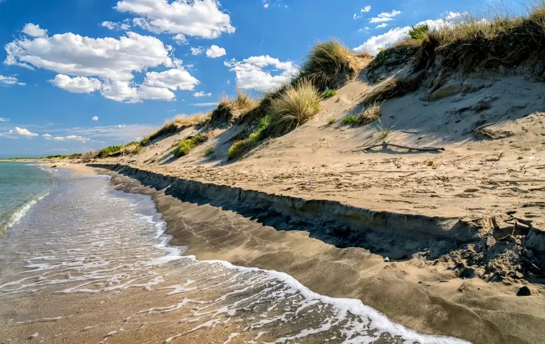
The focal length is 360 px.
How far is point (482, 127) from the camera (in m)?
6.121
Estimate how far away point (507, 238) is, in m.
2.500
